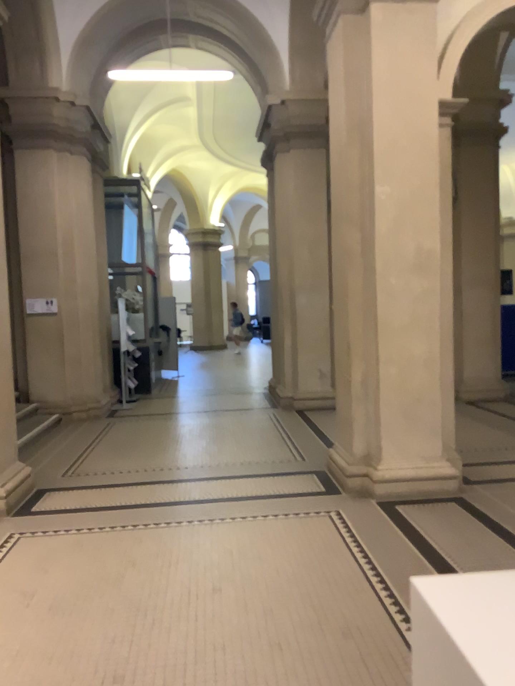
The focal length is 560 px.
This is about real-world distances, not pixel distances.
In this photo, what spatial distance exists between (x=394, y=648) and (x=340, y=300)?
287 centimetres

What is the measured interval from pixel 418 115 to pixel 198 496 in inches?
140

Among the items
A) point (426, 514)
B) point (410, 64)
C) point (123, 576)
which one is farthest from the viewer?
point (410, 64)

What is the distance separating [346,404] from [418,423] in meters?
0.64

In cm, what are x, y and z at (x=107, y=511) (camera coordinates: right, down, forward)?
(-116, 137, 437)

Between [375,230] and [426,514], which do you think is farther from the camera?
[375,230]

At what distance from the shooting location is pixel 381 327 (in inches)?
178

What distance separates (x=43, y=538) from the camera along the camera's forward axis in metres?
3.90

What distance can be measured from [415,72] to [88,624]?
4.42 metres

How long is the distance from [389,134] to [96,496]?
3.77 meters

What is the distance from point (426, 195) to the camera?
4.52m

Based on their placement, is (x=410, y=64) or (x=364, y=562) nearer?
(x=364, y=562)

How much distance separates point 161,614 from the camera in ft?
9.55

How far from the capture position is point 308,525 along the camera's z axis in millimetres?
4031

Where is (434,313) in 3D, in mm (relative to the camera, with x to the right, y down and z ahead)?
(1442, -178, 4559)

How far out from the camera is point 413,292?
455cm

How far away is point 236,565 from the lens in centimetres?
343

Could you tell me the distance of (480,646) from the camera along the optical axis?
921 millimetres

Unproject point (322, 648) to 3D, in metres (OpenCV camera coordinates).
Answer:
(0.30, 1.43, 2.58)

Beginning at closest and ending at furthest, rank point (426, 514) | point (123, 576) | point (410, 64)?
point (123, 576), point (426, 514), point (410, 64)

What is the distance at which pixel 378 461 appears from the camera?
459cm

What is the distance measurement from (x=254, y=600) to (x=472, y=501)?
2.18 m
